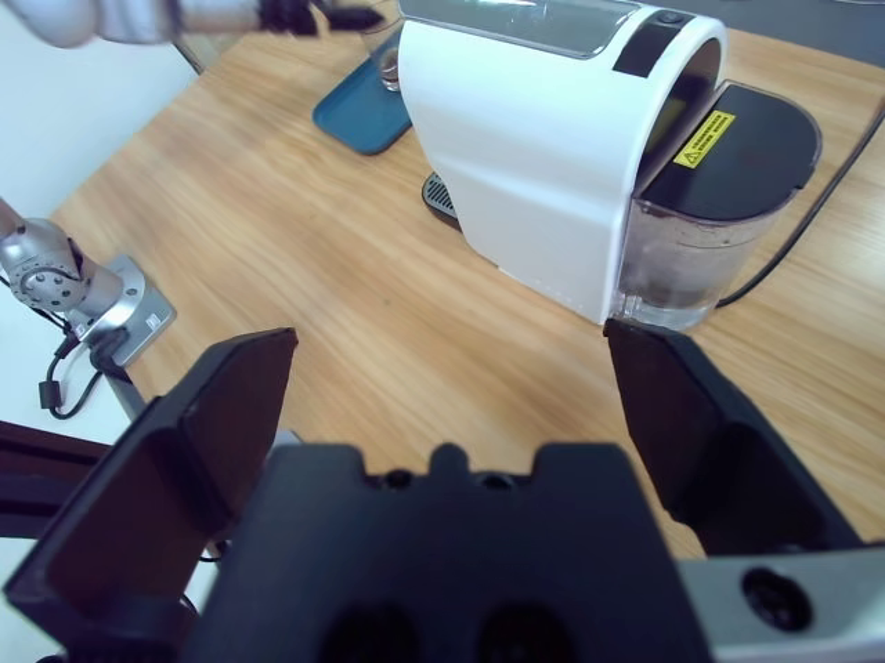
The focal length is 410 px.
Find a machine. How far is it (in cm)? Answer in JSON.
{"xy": [553, 154], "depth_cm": 24.9}
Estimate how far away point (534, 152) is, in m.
0.26
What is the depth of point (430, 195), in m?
0.47
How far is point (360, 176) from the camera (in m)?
0.55
